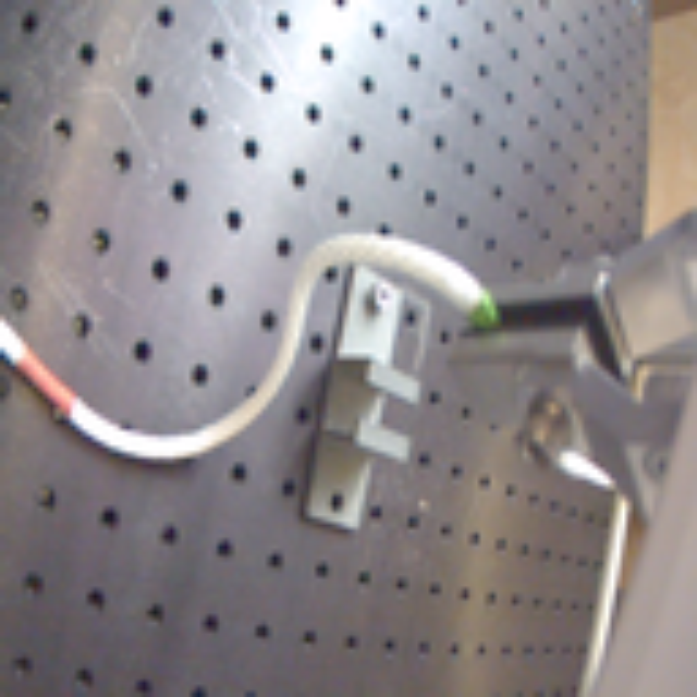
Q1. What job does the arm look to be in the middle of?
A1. Probably routing a cable or tube

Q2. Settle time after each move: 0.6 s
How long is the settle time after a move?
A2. 0.6 s

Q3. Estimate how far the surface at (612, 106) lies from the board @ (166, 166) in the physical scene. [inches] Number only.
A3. 13.8

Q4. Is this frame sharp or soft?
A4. Soft and blurry

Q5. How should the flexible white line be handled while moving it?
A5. Gently, without kinking it

